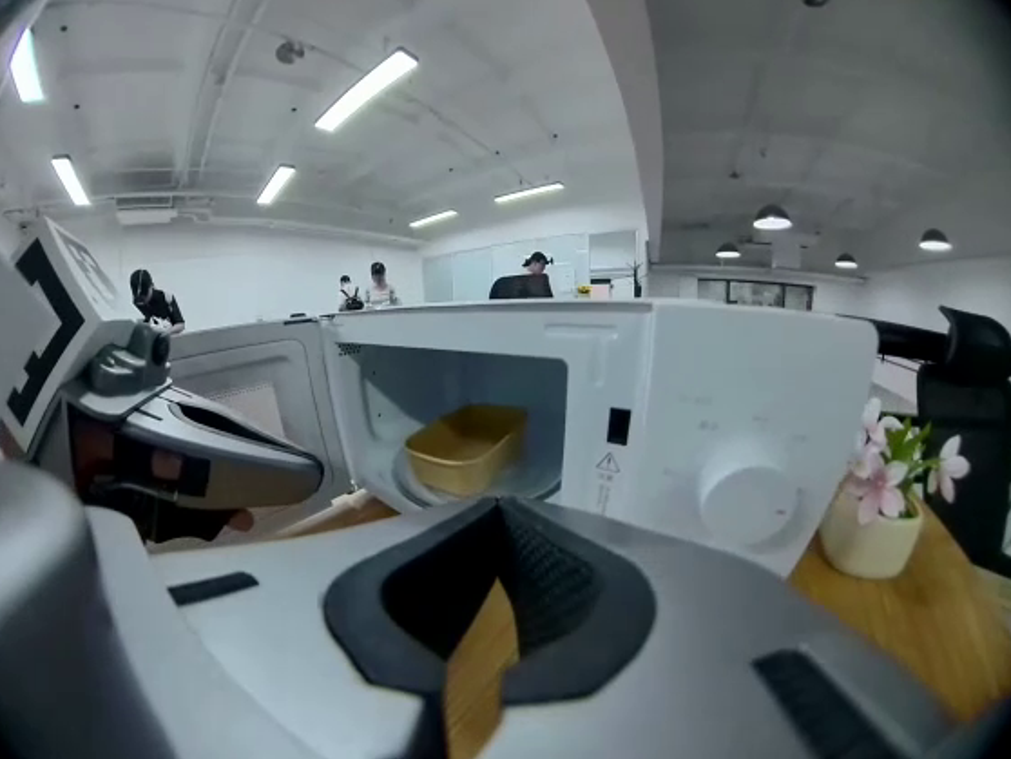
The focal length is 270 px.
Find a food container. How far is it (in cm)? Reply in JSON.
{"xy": [464, 448], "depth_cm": 36.8}
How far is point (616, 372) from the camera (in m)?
0.138
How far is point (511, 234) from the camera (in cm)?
537.4
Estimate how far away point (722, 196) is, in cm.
322.1
